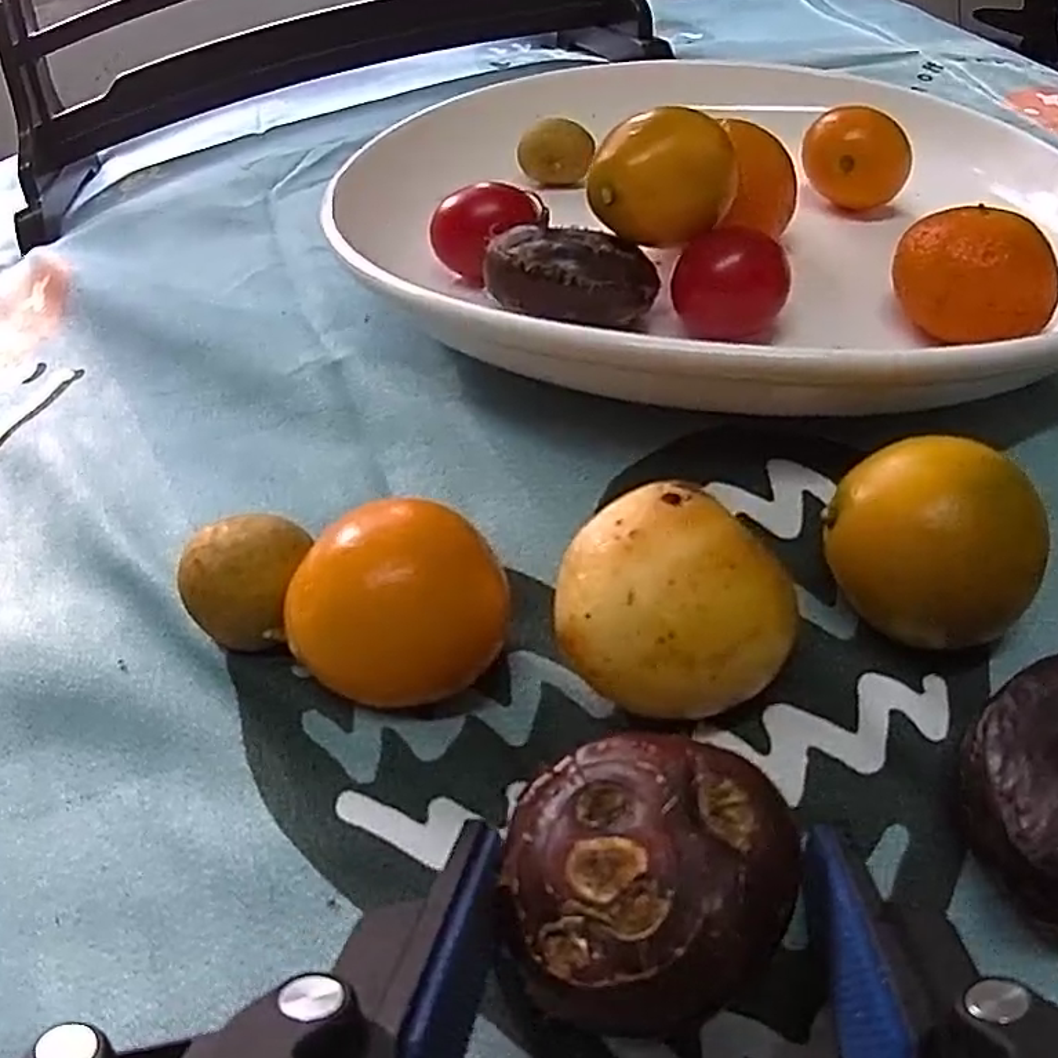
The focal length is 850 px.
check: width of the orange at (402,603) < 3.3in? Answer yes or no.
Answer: yes
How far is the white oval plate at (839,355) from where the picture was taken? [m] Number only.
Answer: 0.15
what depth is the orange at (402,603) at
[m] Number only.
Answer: 0.13
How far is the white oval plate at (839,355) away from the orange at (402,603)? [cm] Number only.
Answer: 9
